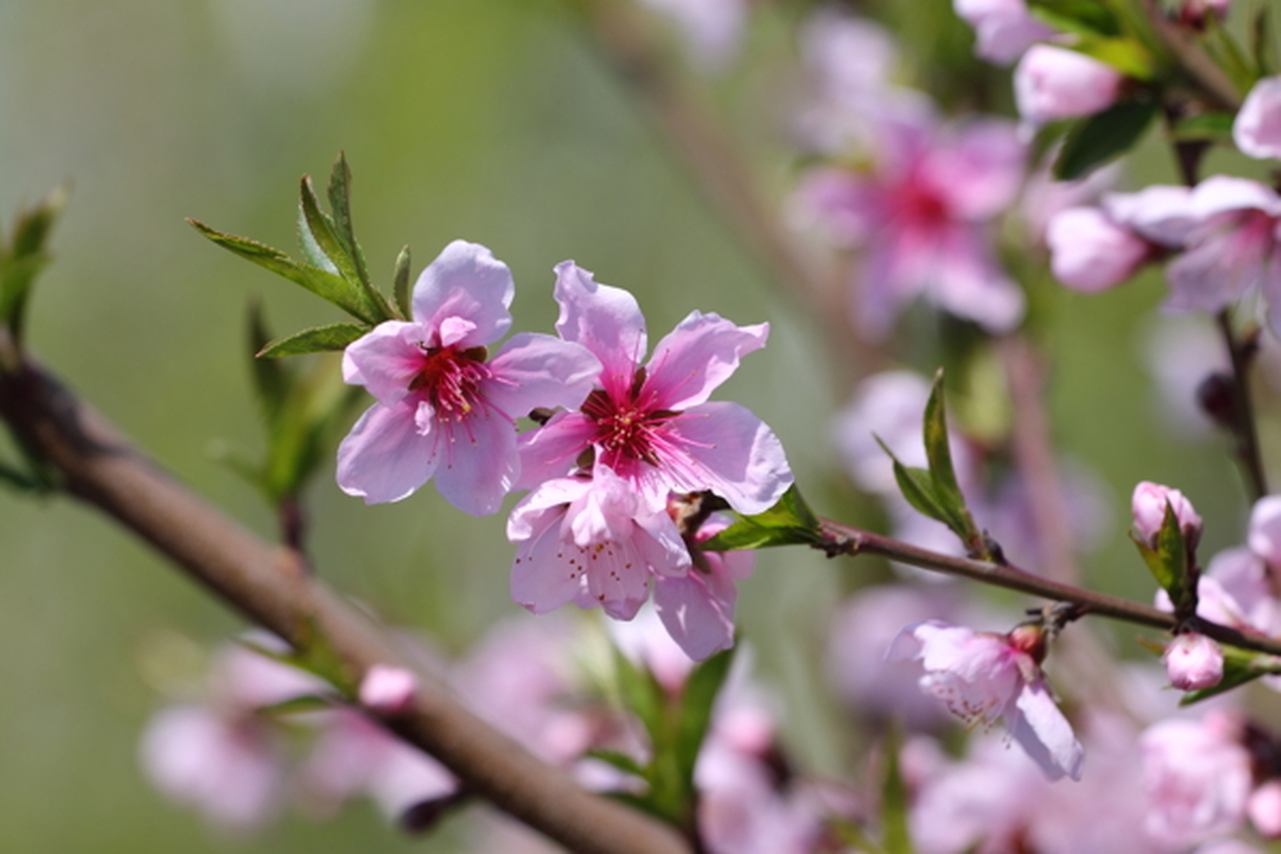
Between the pink bud at (1062, 84) and the pink petal at (601, 325), the one that lies farther from the camera is the pink bud.
The span of the cluster of blossoms at (577, 443) from edge to edge is 2 in.
In this image, the depth of the cluster of blossoms at (577, 443) is roughly 9 in.
The real-world length of the green leaf at (299, 274) comes to approximately 1 in.
